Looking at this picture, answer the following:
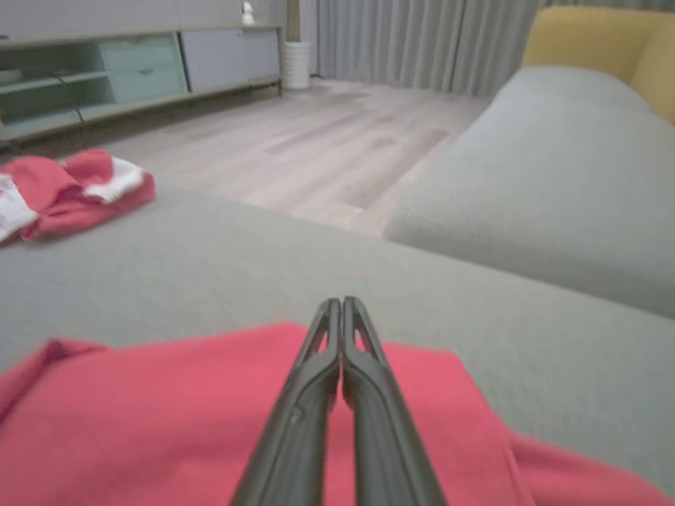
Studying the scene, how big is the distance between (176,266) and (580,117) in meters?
1.008

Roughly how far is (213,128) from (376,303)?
216.7 centimetres

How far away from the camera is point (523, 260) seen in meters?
0.430

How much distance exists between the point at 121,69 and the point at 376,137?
135.8 centimetres

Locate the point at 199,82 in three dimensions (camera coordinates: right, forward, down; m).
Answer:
(-0.849, 2.200, -1.045)

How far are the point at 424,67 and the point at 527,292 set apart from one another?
356.2cm

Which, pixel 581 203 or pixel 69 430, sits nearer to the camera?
pixel 69 430

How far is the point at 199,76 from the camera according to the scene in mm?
2188

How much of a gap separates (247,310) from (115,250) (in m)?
0.164

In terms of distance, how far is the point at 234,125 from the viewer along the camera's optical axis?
2193mm

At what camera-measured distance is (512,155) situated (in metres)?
0.628

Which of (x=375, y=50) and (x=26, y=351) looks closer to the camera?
(x=26, y=351)

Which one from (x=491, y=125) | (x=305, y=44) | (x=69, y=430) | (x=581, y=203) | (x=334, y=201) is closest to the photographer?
(x=69, y=430)

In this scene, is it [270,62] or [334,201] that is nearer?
[334,201]

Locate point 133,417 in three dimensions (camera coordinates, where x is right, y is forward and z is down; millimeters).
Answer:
(-93, 151, 75)

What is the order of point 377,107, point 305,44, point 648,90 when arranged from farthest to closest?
point 305,44 → point 377,107 → point 648,90

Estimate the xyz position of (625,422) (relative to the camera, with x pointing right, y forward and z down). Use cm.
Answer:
(16.1, 18.1, 9.4)

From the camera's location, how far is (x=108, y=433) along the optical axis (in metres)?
0.147

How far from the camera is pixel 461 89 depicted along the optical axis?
3.253 m

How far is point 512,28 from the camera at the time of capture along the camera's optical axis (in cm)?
288.4

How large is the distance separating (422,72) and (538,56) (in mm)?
1306

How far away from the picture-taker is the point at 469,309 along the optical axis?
10.28 inches

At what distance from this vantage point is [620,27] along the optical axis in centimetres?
190.7
